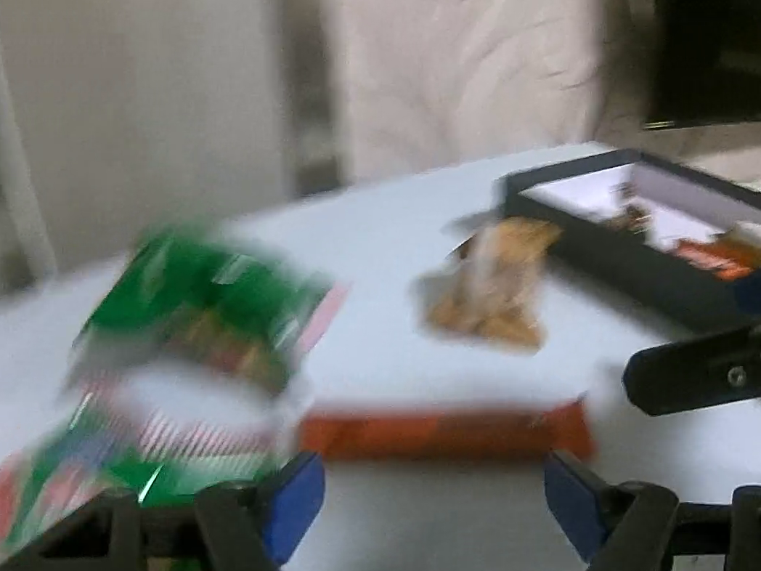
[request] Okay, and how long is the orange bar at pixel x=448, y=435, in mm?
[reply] 118 mm.
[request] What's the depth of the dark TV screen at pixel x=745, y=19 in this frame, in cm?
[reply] 66.8 cm.
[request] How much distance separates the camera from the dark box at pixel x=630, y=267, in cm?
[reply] 29.3 cm.
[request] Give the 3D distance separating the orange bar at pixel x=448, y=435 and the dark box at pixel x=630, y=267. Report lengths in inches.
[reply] 6.2 in.
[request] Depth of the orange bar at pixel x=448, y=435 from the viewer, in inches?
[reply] 8.1 in.
